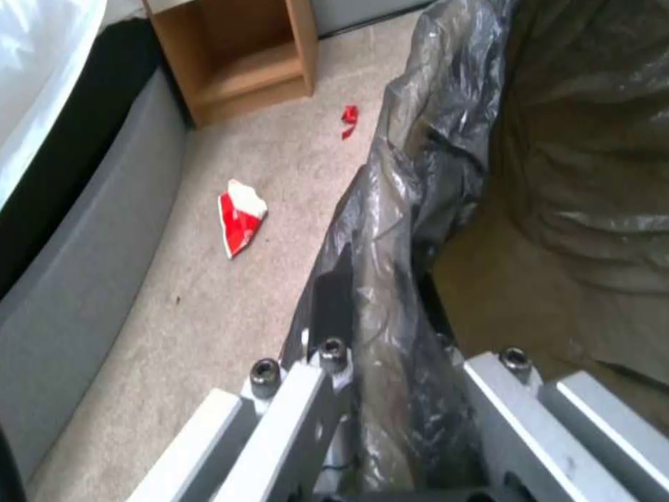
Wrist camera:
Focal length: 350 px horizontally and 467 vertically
1. Give me the range from the camera to point [66, 416].
approximately 24.7 inches
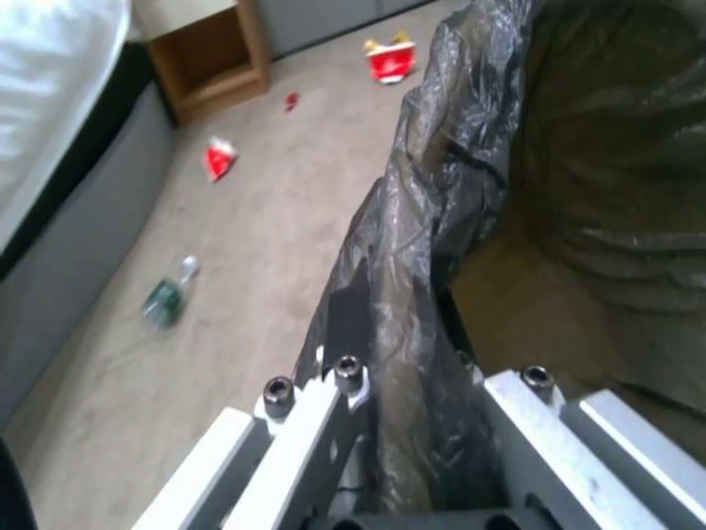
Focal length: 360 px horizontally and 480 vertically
2. Give me the range from the camera to point [251, 188].
approximately 43.7 inches
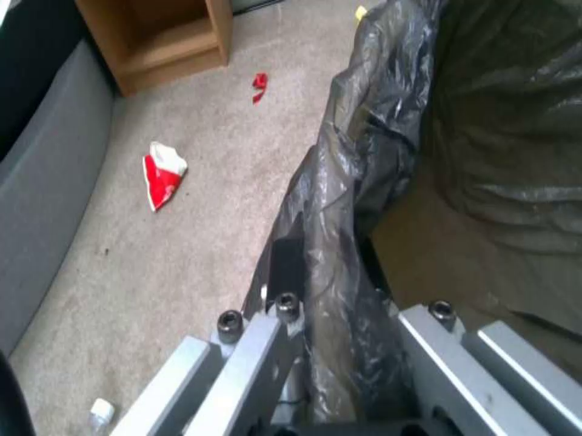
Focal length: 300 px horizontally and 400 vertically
3. Give me the range from the camera to point [114, 129].
approximately 38.0 inches
